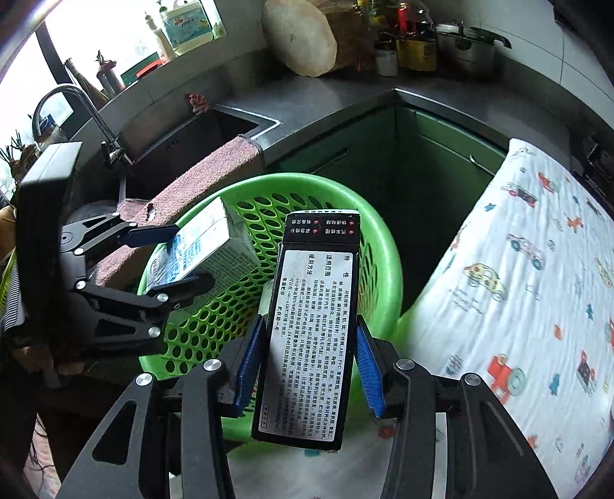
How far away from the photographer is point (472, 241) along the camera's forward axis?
18.5 centimetres

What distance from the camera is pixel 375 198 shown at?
0.65m

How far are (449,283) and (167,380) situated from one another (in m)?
0.20

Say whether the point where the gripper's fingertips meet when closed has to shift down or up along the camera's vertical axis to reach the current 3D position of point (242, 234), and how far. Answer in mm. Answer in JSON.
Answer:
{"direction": "up", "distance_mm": 57}

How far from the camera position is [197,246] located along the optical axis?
0.17m

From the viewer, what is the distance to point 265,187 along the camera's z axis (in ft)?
0.87

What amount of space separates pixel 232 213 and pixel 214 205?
1.9 cm

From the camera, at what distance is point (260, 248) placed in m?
0.34

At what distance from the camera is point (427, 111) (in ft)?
1.33

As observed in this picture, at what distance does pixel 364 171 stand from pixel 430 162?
0.17 metres

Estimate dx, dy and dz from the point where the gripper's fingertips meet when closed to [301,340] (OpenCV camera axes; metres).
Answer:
(-0.003, 0.000, -0.024)

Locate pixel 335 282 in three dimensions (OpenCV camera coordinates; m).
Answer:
(0.015, 0.010, 0.115)

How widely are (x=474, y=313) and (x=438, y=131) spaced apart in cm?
45.4

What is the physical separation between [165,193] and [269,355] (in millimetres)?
380

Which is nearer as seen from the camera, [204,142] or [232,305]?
[232,305]

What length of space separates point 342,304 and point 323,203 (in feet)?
0.54

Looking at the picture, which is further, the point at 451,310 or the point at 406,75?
the point at 406,75

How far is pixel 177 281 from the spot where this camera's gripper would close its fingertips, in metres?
0.10

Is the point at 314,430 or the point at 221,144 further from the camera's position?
the point at 221,144

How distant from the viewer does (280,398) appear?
0.10m

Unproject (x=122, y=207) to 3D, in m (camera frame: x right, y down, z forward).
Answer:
(-0.397, -0.117, 0.389)

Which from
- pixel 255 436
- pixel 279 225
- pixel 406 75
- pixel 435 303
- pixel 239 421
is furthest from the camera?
pixel 406 75

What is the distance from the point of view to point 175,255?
18.0cm

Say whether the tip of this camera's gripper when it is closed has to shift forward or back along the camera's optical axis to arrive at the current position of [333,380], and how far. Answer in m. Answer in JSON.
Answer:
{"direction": "back", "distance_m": 0.033}

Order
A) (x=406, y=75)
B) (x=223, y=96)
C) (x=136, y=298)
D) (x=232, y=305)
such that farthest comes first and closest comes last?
(x=223, y=96), (x=406, y=75), (x=232, y=305), (x=136, y=298)

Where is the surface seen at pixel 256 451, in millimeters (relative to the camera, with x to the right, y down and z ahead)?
(-37, 143, 133)

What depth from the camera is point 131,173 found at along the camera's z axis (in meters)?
0.53
